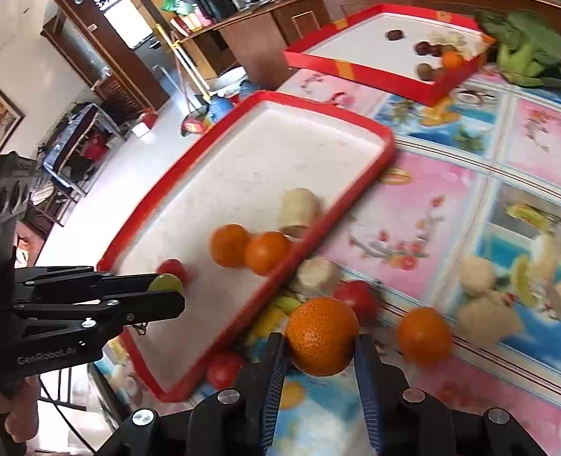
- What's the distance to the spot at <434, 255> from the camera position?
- It's about 18.6 centimetres away.
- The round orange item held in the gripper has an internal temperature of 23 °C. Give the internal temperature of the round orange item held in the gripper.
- 23 °C
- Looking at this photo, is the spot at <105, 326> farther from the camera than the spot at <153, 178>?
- no
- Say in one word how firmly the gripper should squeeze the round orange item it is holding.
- Gently
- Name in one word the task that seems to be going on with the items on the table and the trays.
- Sorting
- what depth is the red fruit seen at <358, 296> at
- Roughly 17.0 centimetres from the viewpoint.
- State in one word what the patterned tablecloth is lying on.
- Table
